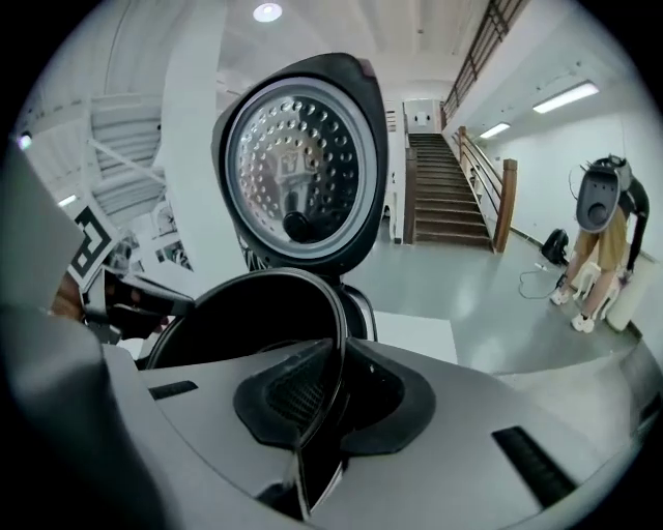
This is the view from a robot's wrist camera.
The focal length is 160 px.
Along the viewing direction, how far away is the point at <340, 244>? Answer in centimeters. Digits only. 20.0
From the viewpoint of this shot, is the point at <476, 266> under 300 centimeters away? yes
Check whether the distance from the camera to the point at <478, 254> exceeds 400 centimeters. no
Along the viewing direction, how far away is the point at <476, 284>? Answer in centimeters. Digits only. 140.6
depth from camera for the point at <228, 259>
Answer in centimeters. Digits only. 78.8
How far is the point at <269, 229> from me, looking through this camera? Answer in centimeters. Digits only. 23.8
